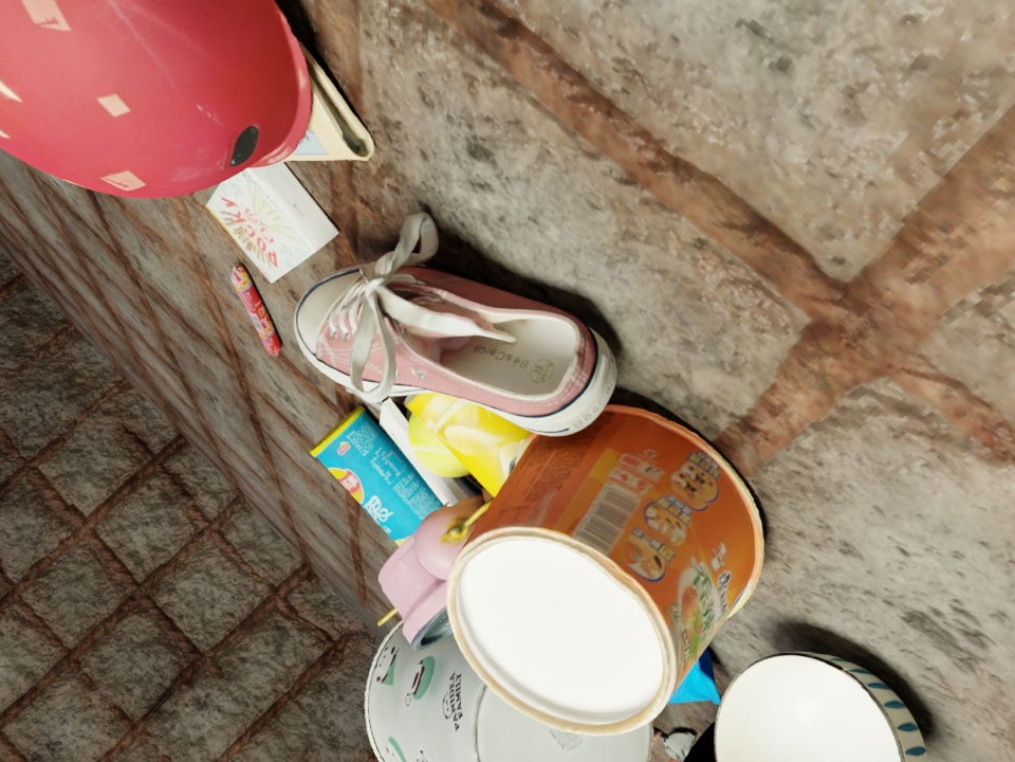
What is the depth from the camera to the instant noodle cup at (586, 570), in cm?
50.8
